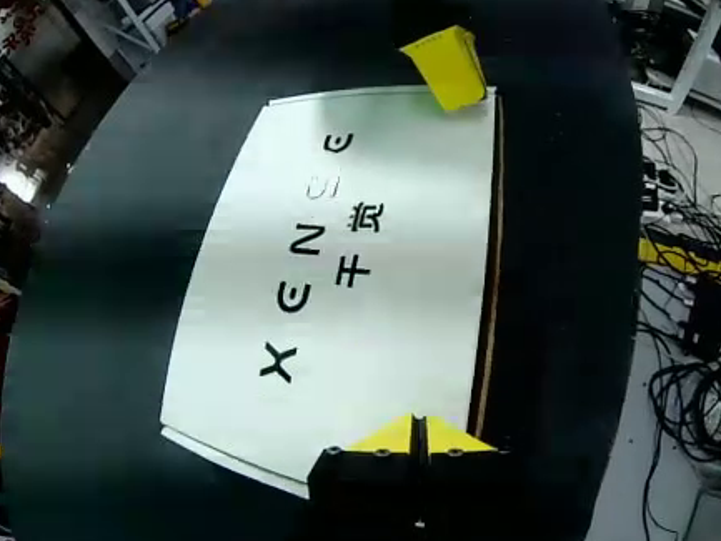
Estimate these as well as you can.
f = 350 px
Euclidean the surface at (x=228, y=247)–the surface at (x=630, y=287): 8in.
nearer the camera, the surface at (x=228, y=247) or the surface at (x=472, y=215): The surface at (x=472, y=215).
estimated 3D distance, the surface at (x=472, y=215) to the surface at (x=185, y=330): 6in.
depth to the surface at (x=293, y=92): 10in.
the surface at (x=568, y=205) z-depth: 6in.
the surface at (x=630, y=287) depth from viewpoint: 5in.
